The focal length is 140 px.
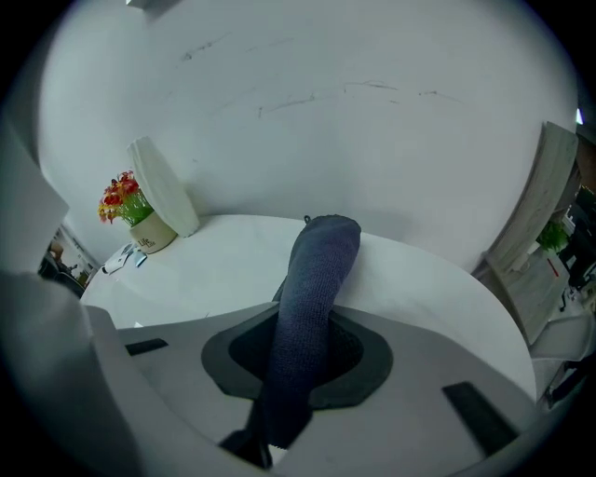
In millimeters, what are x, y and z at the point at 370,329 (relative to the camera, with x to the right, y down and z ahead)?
(36, 48, 61)

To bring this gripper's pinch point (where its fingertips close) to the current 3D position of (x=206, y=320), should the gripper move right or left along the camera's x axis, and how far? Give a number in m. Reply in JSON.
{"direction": "left", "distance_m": 0.045}

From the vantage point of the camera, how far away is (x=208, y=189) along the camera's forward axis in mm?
257

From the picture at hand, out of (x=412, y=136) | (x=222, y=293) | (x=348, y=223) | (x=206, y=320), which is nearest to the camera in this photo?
(x=206, y=320)

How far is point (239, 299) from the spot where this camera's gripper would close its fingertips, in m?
0.067

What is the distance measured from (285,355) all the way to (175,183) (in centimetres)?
31.5

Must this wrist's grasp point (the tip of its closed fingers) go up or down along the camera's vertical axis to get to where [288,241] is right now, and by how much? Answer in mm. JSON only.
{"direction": "up", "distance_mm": 47}

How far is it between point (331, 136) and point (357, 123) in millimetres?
44

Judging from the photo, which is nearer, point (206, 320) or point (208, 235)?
point (206, 320)

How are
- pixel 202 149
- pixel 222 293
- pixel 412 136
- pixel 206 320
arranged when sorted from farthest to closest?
pixel 202 149 > pixel 412 136 > pixel 222 293 > pixel 206 320

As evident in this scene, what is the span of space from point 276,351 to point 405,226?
1.128 feet

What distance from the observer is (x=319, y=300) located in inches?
3.16

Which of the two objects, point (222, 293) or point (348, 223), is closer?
point (348, 223)

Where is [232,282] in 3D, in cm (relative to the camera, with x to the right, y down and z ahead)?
(-8.2, 5.5, 15.5)

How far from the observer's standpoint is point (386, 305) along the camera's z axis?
106 millimetres

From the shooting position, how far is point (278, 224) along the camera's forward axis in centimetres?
22.4

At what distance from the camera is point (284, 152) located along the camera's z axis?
209 mm

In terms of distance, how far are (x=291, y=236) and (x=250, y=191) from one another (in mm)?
138

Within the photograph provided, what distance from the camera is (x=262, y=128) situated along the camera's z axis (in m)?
0.184

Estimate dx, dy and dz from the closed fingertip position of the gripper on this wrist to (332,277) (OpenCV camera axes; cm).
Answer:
(2.9, -2.6, -1.5)

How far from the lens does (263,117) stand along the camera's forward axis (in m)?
0.174

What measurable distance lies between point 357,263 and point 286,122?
221 millimetres

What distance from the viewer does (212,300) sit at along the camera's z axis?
5.49 inches

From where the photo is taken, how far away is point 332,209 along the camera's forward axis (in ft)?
0.896

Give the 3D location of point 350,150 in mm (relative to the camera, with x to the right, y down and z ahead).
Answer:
(81, -140, 200)

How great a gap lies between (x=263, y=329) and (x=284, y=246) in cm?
12.1
